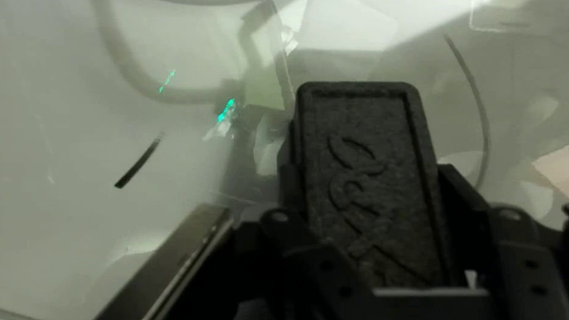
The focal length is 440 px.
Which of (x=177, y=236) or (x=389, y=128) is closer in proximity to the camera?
(x=177, y=236)

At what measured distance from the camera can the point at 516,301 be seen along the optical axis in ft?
0.28

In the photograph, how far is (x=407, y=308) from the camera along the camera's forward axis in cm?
9.2

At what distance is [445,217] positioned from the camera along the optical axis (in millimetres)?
147

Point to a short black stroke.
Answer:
(137, 163)

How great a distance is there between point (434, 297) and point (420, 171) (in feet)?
0.22

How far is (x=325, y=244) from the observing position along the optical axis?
103 mm

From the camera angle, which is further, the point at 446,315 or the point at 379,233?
the point at 379,233

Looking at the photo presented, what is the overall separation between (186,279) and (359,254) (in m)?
0.06

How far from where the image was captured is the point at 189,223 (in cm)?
11.8

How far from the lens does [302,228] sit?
117mm

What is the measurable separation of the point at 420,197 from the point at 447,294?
5.6 cm

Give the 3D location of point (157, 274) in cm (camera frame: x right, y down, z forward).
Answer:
(-2.8, 2.5, 9.9)

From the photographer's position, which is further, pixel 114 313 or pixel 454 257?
pixel 454 257

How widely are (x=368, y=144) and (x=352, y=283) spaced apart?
0.08 m

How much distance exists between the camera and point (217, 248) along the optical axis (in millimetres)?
110

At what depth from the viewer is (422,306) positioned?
9.2 cm

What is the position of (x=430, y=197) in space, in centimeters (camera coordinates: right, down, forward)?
(4.8, 1.2, 14.6)
